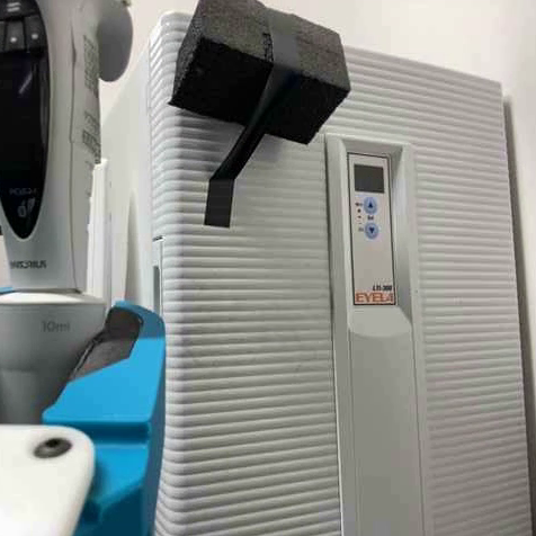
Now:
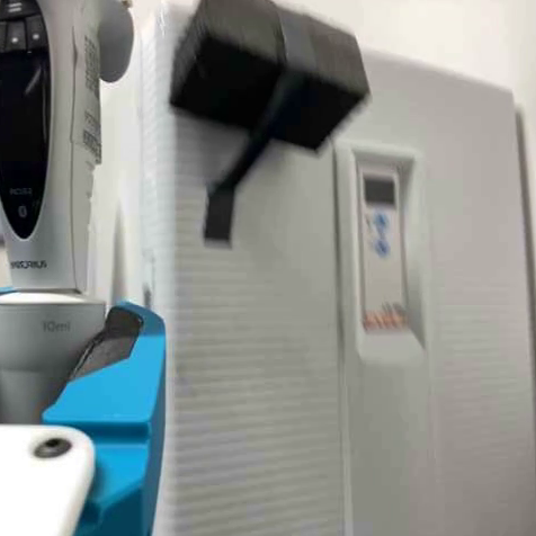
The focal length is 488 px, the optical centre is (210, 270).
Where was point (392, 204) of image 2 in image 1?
[381, 188]
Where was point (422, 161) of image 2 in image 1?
[410, 149]
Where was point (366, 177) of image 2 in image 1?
[356, 164]
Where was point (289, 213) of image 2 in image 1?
[284, 200]
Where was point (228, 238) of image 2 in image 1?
[228, 225]
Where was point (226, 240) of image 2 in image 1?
[227, 227]
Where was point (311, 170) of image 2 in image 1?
[303, 159]
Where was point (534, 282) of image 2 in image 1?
[519, 260]
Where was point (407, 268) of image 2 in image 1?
[395, 249]
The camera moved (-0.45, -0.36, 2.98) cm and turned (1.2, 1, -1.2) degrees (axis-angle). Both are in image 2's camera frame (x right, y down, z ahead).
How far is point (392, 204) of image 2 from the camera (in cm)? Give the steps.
Same point in image 1: (381, 188)
Lens distortion: small
Corrected for the turn = (381, 188) rotated by (-1.2, -1, 1.2) degrees = (373, 202)
Shift in x = 373 - 392 = -19 px
Pixels from centre = 373 - 210 = 163 px
Depth = (focal length * move right - pixels from centre * move ahead) / shift = (488 * (-0.45) - 163 * 2.98) / (-19) = (-219.6 - 485.74) / (-19) = -705.34 / (-19) = 37.1 cm
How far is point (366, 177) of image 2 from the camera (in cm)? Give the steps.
Same point in image 1: (356, 164)
Lens distortion: small
Corrected for the turn = (356, 164) rotated by (-1.2, -1, 1.2) degrees = (348, 178)
Shift in x = 348 - 366 = -18 px
Pixels from centre = 348 - 210 = 138 px
Depth = (focal length * move right - pixels from centre * move ahead) / shift = (488 * (-0.45) - 138 * 2.98) / (-18) = (-219.6 - 411.24) / (-18) = -630.84 / (-18) = 35.0 cm
